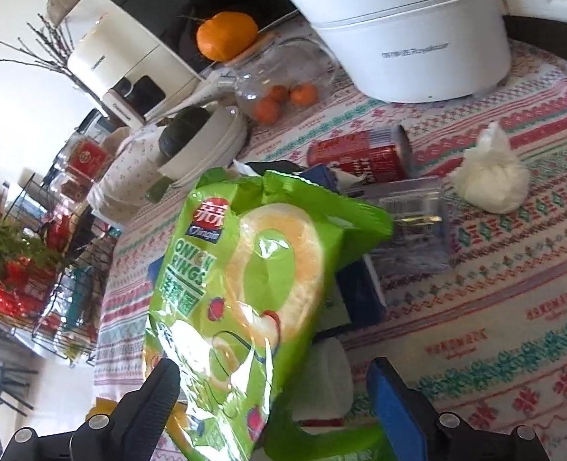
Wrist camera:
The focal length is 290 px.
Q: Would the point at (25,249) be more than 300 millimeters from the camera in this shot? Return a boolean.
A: true
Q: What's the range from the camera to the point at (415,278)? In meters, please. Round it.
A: Maybe 0.18 meters.
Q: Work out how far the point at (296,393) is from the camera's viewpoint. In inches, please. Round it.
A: It's 5 inches away.
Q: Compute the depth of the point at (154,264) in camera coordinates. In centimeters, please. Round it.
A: 21 centimeters, roughly.
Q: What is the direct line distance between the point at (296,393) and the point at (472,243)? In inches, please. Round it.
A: Best guess: 6 inches.
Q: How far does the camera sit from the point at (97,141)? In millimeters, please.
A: Maybe 654 millimeters.
